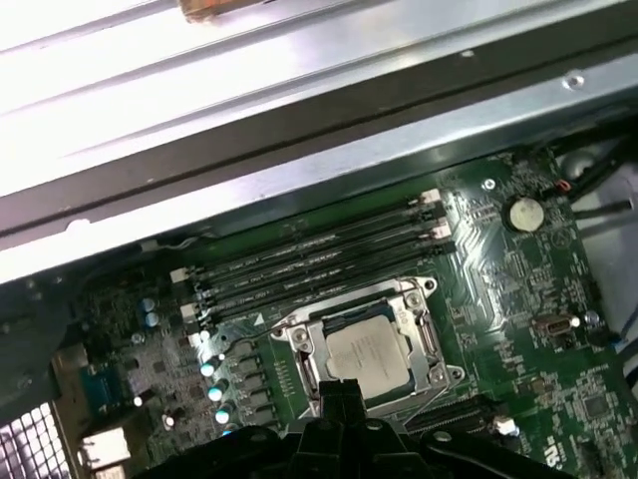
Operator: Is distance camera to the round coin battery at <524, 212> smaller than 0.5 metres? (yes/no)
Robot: Yes.
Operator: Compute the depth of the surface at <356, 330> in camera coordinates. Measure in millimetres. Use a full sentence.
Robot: The surface at <356, 330> has a depth from the camera of 227 millimetres.
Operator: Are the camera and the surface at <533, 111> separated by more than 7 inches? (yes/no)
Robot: No.
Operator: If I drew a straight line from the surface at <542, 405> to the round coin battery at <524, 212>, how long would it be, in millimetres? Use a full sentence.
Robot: The Euclidean distance from the surface at <542, 405> to the round coin battery at <524, 212> measures 116 millimetres.
